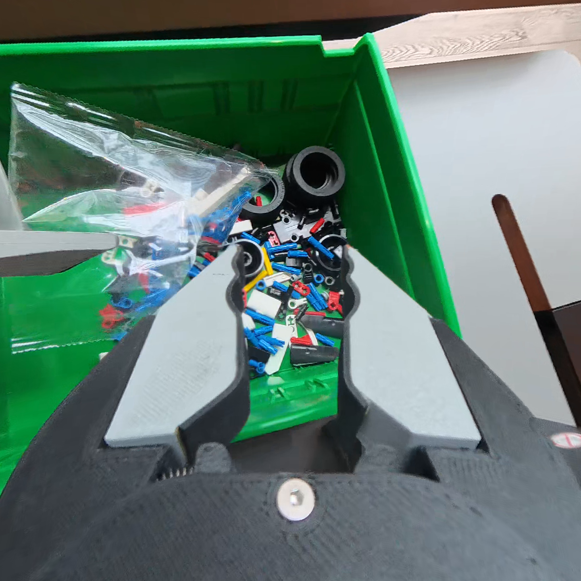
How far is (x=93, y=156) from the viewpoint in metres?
0.139

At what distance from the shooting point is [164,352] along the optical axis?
0.268 ft

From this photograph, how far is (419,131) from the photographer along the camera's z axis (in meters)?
0.307

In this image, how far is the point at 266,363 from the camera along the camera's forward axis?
0.240 meters

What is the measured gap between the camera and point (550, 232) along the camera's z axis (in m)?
0.307

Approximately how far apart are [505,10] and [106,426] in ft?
6.321

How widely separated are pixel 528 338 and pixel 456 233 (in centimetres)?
11.2

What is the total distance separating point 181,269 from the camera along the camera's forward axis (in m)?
0.155

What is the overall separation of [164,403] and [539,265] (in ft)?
1.158

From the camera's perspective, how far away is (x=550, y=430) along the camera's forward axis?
0.403ft

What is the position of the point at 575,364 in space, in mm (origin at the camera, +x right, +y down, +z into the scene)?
(255, 65, 287)

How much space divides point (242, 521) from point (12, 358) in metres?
0.257

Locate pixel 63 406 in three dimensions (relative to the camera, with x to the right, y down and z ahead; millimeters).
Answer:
(-48, 24, 69)

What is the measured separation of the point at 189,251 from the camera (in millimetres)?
154

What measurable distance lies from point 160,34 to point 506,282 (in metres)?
0.362

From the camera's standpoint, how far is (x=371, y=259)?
9.20 inches

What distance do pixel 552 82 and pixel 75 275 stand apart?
485 millimetres

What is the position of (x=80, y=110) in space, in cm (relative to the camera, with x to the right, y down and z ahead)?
(-8.9, -7.7, 13.4)
